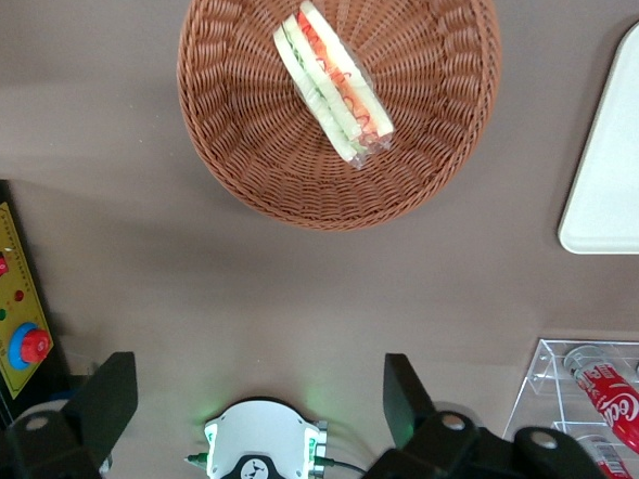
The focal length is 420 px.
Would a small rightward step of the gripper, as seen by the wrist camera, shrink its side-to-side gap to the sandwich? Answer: yes
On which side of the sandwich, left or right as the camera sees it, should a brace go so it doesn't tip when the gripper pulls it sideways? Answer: left
